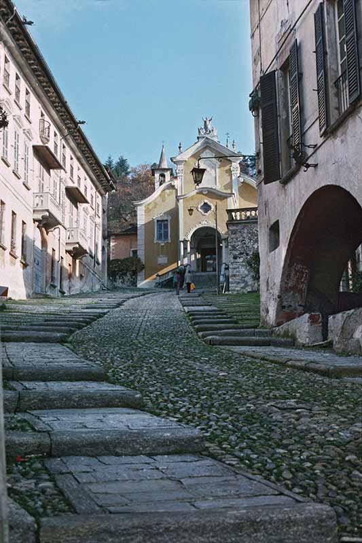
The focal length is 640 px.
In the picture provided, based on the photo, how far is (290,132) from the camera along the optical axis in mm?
11977

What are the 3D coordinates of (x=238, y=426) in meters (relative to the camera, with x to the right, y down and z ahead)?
(0.41, 1.10, 4.55)

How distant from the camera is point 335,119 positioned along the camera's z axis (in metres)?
9.38

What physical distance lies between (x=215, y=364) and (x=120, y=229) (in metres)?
56.6

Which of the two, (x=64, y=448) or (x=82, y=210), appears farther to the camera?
(x=82, y=210)

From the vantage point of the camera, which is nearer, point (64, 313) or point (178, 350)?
point (178, 350)

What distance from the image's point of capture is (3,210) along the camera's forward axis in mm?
21719

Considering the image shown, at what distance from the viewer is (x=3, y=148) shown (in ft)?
71.5

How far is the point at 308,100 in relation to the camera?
1074 centimetres

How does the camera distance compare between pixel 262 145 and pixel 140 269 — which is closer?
pixel 262 145

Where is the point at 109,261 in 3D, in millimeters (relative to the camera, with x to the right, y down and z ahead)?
(-5448, -745, 48531)

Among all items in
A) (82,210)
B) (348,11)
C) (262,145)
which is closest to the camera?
(348,11)

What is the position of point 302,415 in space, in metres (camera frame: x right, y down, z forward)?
(0.91, 1.07, 4.80)

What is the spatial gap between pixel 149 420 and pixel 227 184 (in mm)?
41351

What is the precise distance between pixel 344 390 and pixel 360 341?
260 cm

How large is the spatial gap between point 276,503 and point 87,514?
86 cm

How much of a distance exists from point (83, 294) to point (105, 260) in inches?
432

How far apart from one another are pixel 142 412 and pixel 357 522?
230cm

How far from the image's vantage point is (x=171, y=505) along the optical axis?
2.87 meters

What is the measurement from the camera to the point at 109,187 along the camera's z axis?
43250 millimetres

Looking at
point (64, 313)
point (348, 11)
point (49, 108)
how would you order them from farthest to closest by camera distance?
point (49, 108) > point (64, 313) > point (348, 11)

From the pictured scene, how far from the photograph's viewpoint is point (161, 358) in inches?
341

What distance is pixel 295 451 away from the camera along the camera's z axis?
12.9 ft
